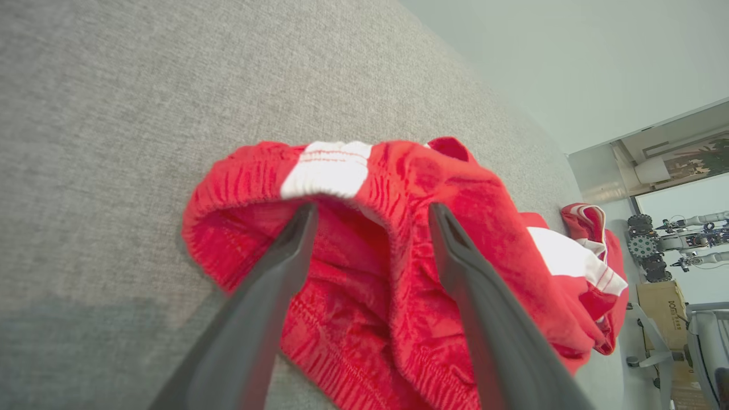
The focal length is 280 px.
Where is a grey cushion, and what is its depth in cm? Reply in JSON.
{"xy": [148, 84], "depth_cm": 10.7}
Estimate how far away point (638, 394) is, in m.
1.407
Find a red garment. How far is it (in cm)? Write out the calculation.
Position in the image: (373, 339)
Edge pixels: (310, 378), (483, 168)
Apparent span = √((483 - 310)² + (378 - 168)²) = 272 px
True span ≈ 11.4 cm
Distance = focal length · true span / apparent span = 280 · 11.4 / 272 = 11.7 cm
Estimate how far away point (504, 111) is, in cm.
36.3
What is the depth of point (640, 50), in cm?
62.5
